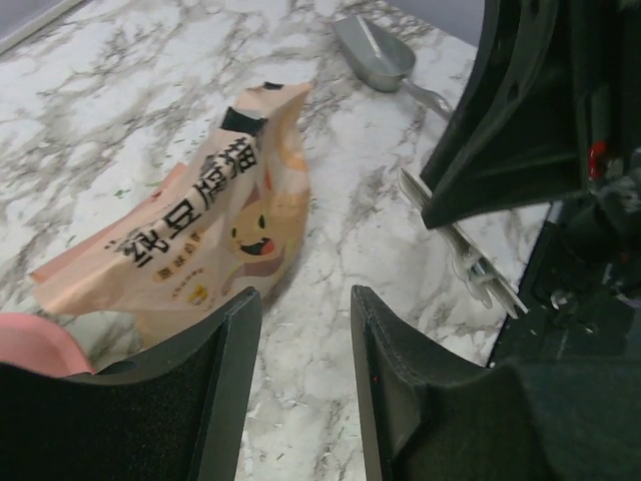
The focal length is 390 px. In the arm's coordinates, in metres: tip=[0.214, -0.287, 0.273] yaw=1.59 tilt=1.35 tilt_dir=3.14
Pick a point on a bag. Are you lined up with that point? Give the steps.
Bag: at (218, 229)
Spot straight below the gripper: (288, 385)
Offset right in the image: about -0.058 m
Offset up in the image: about 0.091 m
Image right, in the arm's axes = (cos(yaw), sin(yaw)) = (cos(1.59), sin(1.59)) = (-0.019, 1.000)
Image up, in the arm's axes = (-sin(yaw), cos(yaw)) = (-1.000, -0.019)
Move = offset right * image right + offset up * image up = -0.058 * (-0.019, 1.000) + 0.091 * (-1.000, -0.019) = (-0.090, -0.060) m
New position = tip + move = (0.214, -0.287) + (-0.090, -0.060) = (0.124, -0.347) m
Length of the move = sqrt((-0.090)^2 + (-0.060)^2) = 0.108 m
Lined up (within 0.02 m)? 0.108 >= 0.02, so no
